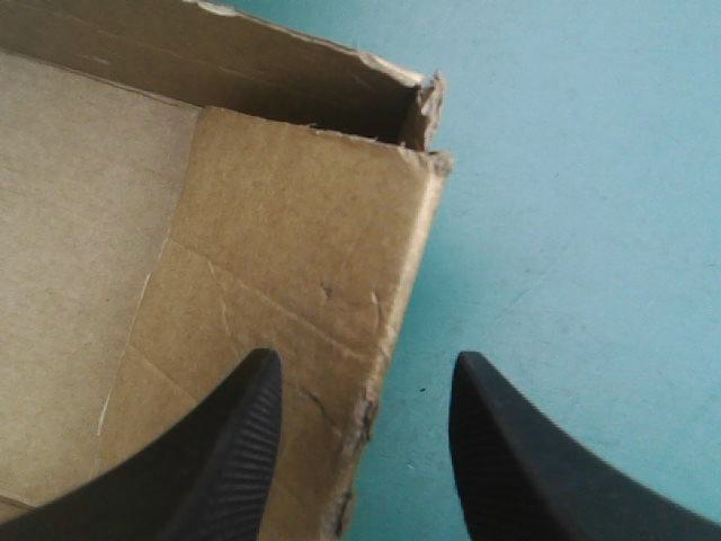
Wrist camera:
How long would a straight line from point (159,186) to point (493,178) be, in cm? Format: JSON
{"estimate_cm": 13.2}
Need to know if point (88,487) is further from the camera than point (98,407). Format: JSON
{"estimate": false}
Tell me the distance between point (88,487) and point (98,407). Give it in cm. Format: JSON
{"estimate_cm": 17.5}
need distance point (526,184) to point (444,346)
Give it in cm. Format: JSON
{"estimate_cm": 7.3}
From the camera, how far is point (444,346), in cm? Format: JSON
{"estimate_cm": 22.7}
Find the distance between point (493,178) and the camera. Give it in cm. Format: JSON
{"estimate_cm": 22.3}
